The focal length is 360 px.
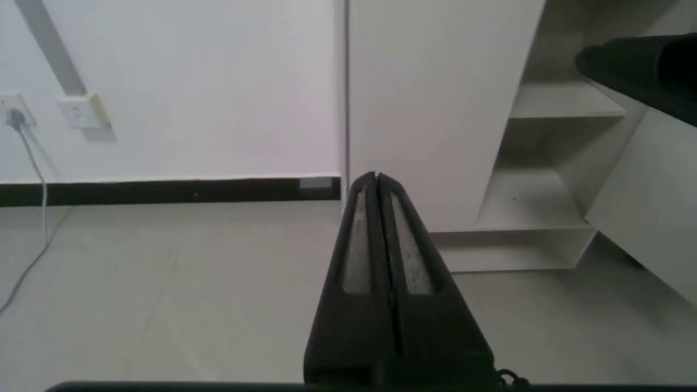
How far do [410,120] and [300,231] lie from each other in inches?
13.91

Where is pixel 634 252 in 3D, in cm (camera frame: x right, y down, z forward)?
(42.2, 7.5, 50.5)

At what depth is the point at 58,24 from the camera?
54.6cm

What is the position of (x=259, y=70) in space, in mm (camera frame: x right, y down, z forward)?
(-148, -223, 599)

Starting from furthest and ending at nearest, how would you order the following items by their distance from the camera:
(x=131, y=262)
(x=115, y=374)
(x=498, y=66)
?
(x=131, y=262) → (x=115, y=374) → (x=498, y=66)

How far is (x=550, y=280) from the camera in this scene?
0.629 m

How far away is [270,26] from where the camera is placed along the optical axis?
0.560m

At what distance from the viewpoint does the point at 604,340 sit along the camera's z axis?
21.36 inches

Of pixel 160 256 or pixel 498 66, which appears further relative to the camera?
pixel 160 256

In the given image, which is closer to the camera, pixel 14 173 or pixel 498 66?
pixel 498 66

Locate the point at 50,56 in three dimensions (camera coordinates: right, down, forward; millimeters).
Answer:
(-476, -233, 558)

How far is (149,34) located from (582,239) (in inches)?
31.33

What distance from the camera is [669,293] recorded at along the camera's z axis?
60.6 centimetres

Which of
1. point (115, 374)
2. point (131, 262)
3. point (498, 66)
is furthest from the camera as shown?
point (131, 262)

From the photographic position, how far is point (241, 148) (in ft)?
2.259

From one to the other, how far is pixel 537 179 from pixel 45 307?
881mm

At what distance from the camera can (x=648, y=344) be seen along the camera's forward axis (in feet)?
1.760

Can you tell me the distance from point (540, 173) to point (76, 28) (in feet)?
2.709

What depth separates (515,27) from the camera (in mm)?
367

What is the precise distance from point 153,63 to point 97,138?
200mm

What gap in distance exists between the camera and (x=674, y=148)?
426 mm

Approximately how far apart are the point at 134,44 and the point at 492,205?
0.651 metres
